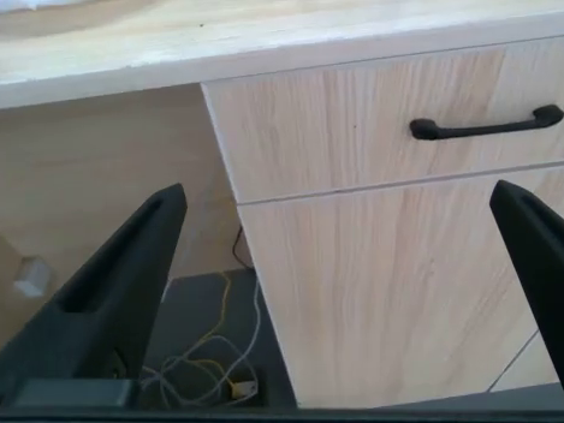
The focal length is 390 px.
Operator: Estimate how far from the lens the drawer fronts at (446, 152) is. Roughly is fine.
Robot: Looks like 35 cm.
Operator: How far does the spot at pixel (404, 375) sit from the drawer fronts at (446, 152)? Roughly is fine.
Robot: Roughly 65 cm.
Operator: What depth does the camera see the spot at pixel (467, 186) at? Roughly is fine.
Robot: It's roughly 39 cm from the lens.
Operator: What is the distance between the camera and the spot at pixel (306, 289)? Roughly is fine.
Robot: That's 53 cm.
